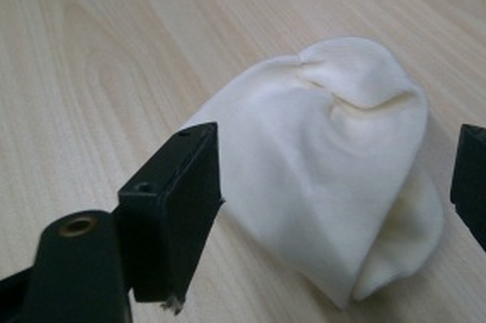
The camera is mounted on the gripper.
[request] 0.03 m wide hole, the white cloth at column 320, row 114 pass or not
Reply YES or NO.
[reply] NO.
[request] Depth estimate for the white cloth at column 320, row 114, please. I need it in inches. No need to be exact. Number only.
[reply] 5
